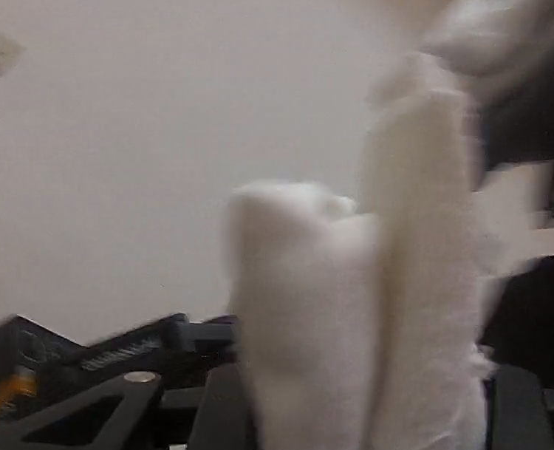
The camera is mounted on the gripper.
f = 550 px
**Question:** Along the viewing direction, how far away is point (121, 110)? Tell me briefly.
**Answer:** The camera depth at point (121, 110) is 43.9 in.

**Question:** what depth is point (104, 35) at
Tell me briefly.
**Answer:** Point (104, 35) is at a depth of 44.4 in.

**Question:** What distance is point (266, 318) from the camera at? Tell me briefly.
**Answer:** The camera is separated from point (266, 318) by 2.8 in.

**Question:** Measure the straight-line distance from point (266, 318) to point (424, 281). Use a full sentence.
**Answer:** The real-world distance between point (266, 318) and point (424, 281) is approximately 0.8 in.

